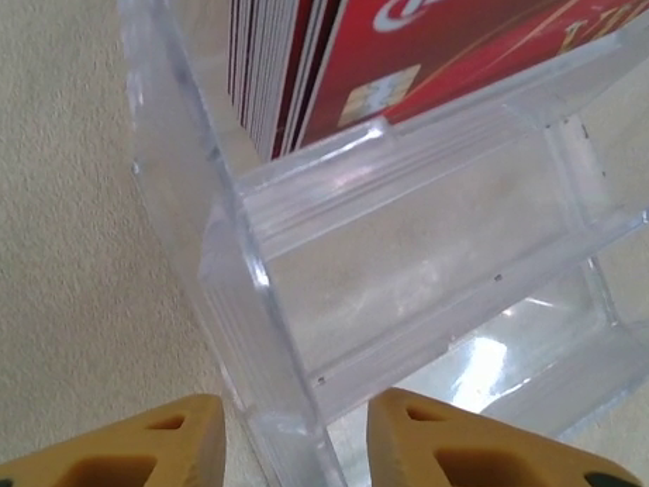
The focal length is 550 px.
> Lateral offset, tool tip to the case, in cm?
5.9 cm right.
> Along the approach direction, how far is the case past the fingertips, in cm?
5.9 cm.
